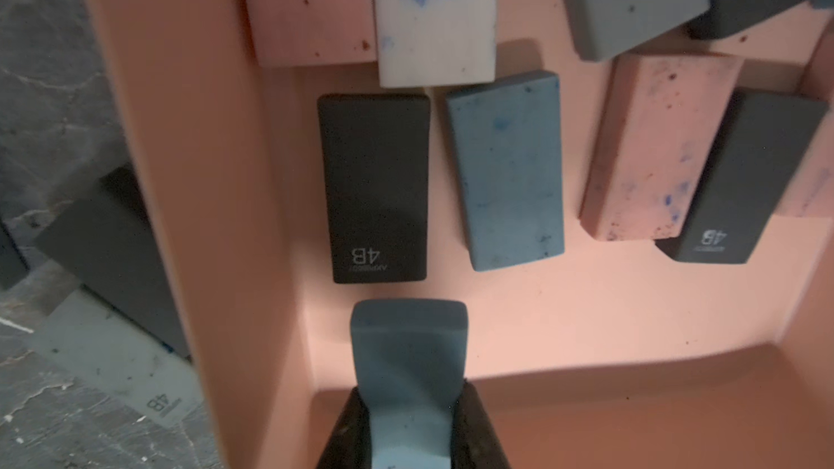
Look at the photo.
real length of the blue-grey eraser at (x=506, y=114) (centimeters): 4
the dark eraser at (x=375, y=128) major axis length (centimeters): 5
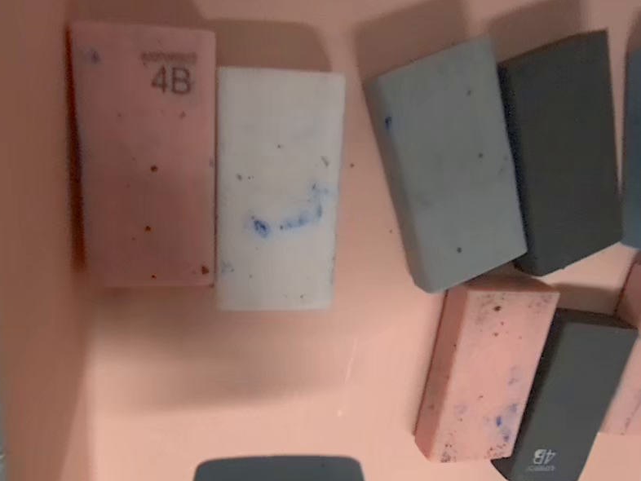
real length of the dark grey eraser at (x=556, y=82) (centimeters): 4
